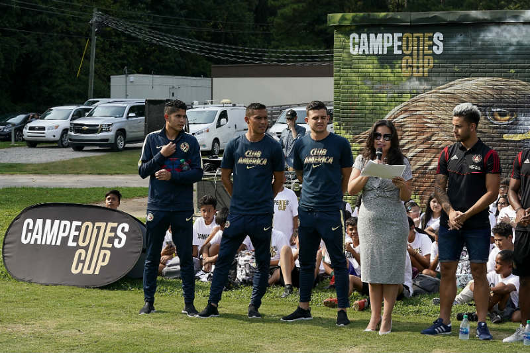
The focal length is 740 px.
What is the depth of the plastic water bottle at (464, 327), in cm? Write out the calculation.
Edges: (465, 314), (463, 340)
True size: about 22.1 cm
Apparent size = sqrt((465 - 463)^2 + (340 - 314)^2) = 26 px
Depth = focal length * true size / apparent size = 740 * 22.1 / 26 = 629.0 cm
